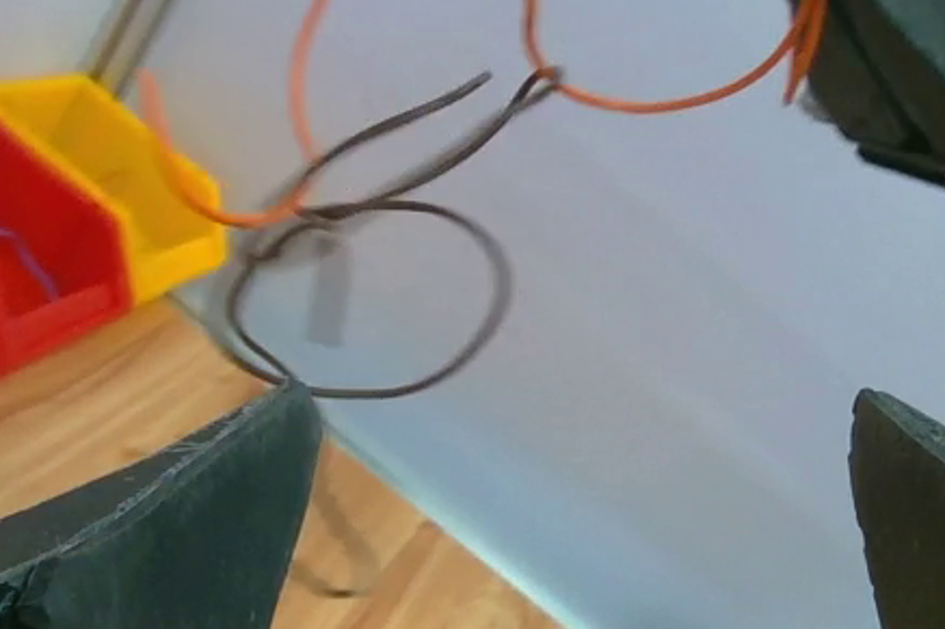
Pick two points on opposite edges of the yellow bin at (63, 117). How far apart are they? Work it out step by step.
Physical size: about 18.7 cm
Edges: (33, 80), (190, 278)
Apparent size = sqrt((190 - 33)^2 + (278 - 80)^2) = 253 px
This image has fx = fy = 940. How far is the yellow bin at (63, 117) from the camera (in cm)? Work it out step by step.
Depth = focal length * physical size / apparent size = 940 * 18.7 / 253 = 69.5 cm
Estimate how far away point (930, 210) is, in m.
0.678
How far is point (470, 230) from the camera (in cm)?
74.8
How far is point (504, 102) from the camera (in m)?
0.712
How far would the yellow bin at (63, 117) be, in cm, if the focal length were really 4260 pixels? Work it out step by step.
Depth = focal length * physical size / apparent size = 4260 * 18.7 / 253 = 314.9 cm
